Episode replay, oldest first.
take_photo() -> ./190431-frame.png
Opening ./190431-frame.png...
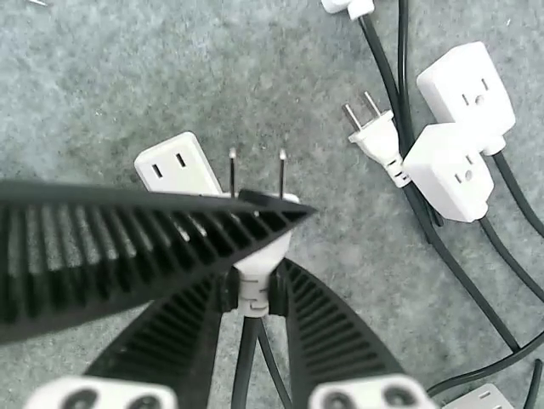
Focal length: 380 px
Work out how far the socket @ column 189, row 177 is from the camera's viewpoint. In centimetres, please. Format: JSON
{"estimate_cm": 18.3}

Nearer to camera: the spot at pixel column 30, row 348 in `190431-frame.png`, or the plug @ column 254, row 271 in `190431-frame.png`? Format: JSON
{"estimate": "plug @ column 254, row 271 in `190431-frame.png`"}

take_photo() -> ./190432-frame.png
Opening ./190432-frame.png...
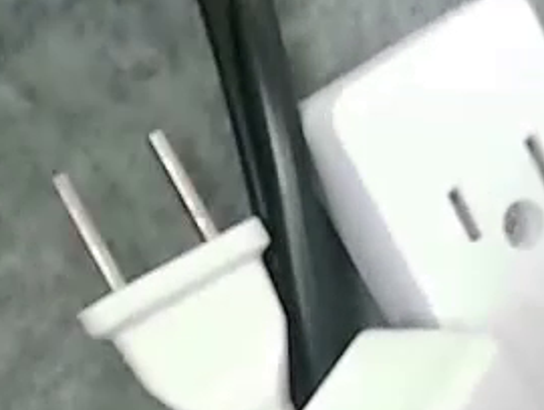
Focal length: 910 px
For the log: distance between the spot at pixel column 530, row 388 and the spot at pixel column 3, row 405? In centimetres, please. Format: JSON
{"estimate_cm": 6.5}

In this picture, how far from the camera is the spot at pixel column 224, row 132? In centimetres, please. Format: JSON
{"estimate_cm": 12.1}

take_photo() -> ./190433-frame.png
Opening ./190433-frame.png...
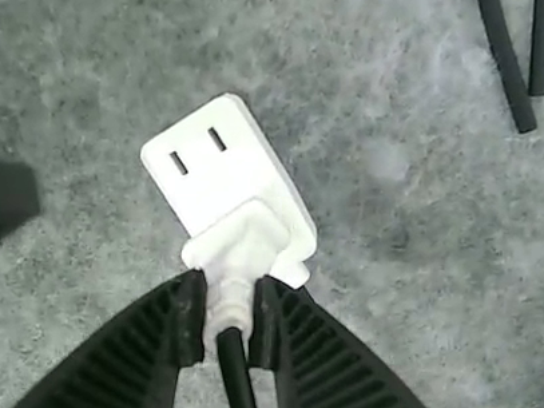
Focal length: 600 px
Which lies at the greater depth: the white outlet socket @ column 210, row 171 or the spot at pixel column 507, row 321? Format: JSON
{"estimate": "spot at pixel column 507, row 321"}

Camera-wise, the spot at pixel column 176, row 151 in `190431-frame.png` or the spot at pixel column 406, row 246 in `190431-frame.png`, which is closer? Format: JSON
{"estimate": "spot at pixel column 176, row 151 in `190431-frame.png`"}

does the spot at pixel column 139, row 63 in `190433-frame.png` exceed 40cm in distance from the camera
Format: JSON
{"estimate": false}

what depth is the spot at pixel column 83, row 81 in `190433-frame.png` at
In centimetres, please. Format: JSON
{"estimate_cm": 17.0}

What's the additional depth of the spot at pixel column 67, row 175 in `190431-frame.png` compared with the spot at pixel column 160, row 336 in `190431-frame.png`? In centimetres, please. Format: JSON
{"estimate_cm": 10.4}

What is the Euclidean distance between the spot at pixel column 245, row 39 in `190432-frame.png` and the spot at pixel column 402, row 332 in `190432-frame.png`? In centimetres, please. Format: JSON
{"estimate_cm": 3.9}

